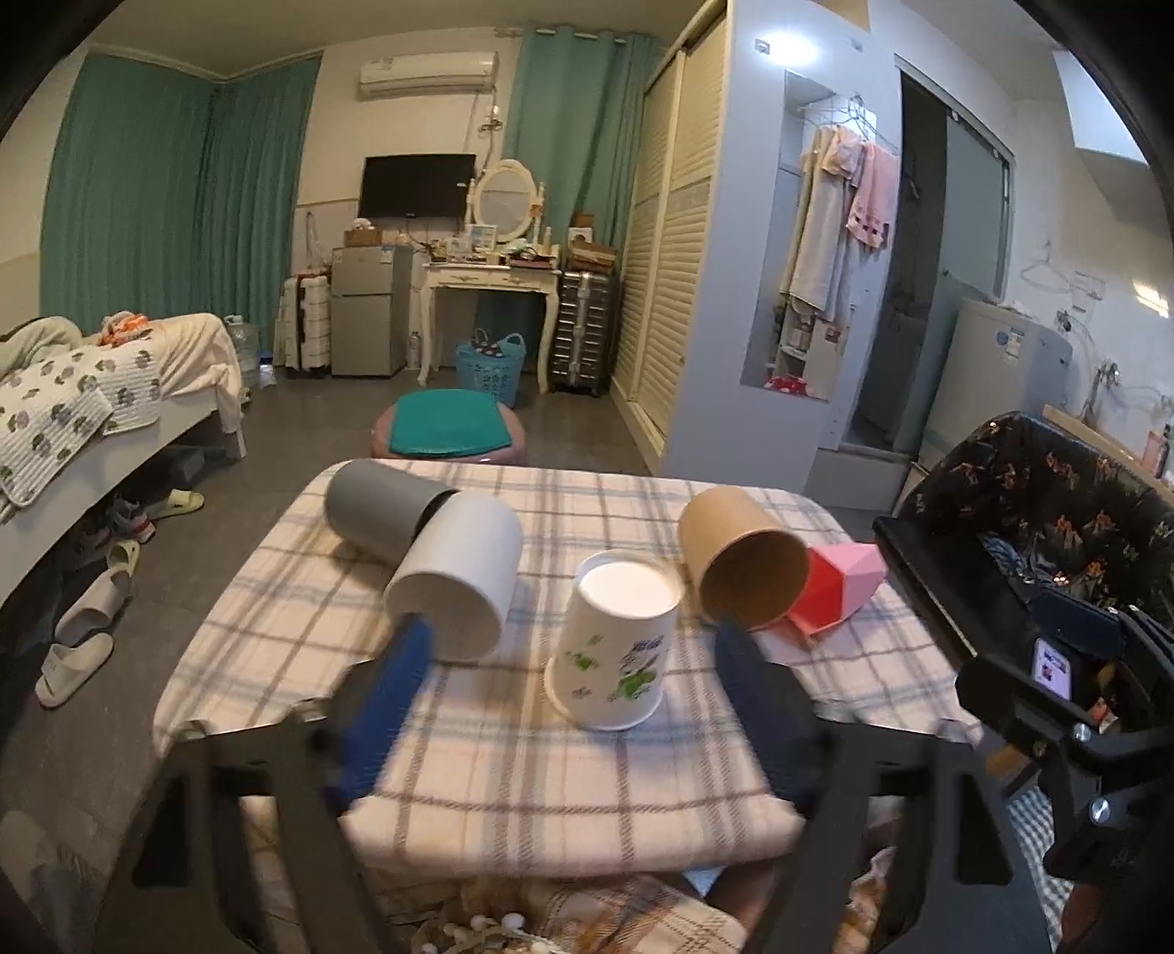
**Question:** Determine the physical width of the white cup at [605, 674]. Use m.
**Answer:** 0.054

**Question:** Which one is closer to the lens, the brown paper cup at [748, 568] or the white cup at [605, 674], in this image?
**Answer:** white cup

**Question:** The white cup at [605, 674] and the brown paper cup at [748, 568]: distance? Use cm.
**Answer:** 18.7

